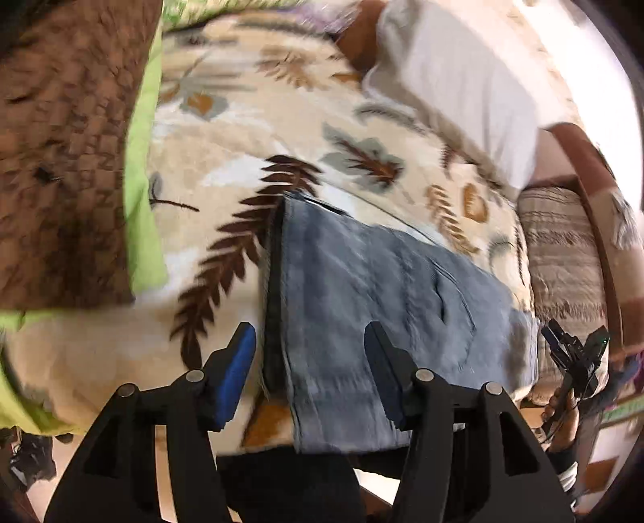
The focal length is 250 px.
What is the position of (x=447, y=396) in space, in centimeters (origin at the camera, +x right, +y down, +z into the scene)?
(4.3, 4.2, 6.0)

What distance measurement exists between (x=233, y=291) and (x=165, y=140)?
15.6 centimetres

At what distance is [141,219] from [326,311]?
0.15 metres

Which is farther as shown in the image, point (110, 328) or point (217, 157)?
point (217, 157)

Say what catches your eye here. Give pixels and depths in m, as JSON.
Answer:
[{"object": "folded blue-grey denim pants", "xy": [374, 306], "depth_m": 0.180}, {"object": "cream leaf-patterned blanket", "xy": [249, 137], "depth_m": 0.226}]

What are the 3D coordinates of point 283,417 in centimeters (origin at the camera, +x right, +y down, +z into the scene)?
(-2.0, 12.0, 16.4)

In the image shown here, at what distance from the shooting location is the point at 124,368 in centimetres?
12.3

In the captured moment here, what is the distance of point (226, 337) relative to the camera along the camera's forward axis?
0.524 feet

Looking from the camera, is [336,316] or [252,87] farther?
[252,87]

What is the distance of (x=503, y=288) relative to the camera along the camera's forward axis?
311mm

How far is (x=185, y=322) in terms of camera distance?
0.491ft

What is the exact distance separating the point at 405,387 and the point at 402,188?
0.31 m

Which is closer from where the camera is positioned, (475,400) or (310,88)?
(475,400)

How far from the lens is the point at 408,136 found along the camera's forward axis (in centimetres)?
40.5

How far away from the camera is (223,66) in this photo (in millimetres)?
245

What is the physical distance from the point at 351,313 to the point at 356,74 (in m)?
0.52

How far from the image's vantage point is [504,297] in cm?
30.4

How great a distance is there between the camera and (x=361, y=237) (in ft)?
0.64
